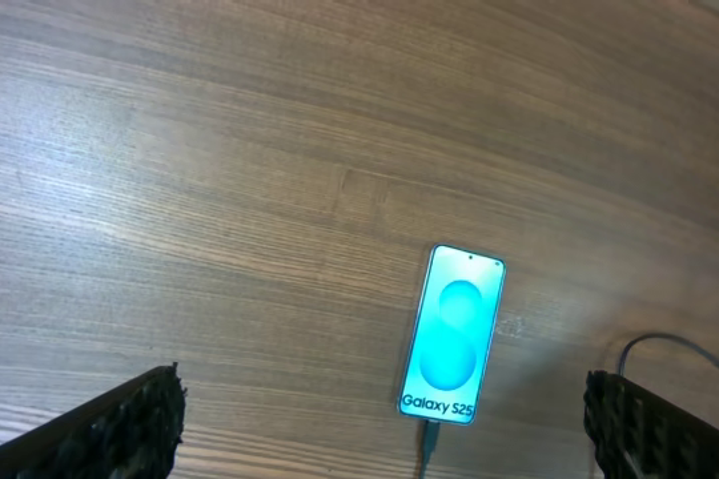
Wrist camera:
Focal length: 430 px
The gap from the gripper tips to the phone at pixel (x=464, y=280) is around 28.7 cm.
